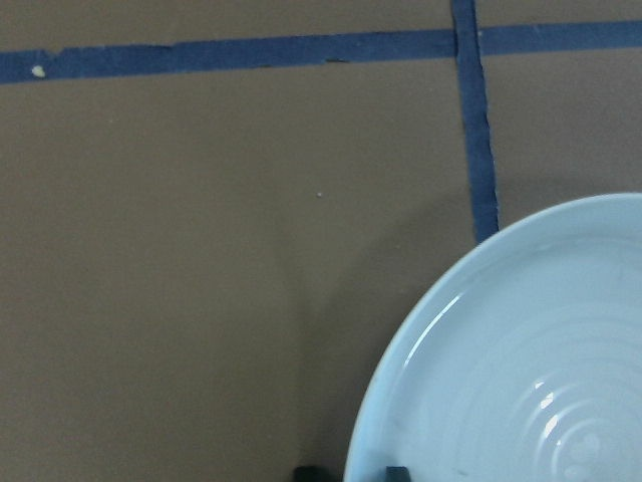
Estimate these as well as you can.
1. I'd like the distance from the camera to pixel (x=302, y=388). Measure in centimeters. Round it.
15 cm
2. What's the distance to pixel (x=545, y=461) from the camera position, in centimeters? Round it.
16 cm
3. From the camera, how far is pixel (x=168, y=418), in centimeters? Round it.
15 cm
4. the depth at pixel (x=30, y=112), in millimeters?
142 mm
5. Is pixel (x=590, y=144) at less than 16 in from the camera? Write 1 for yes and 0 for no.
1
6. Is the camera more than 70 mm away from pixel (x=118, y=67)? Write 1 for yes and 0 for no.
1
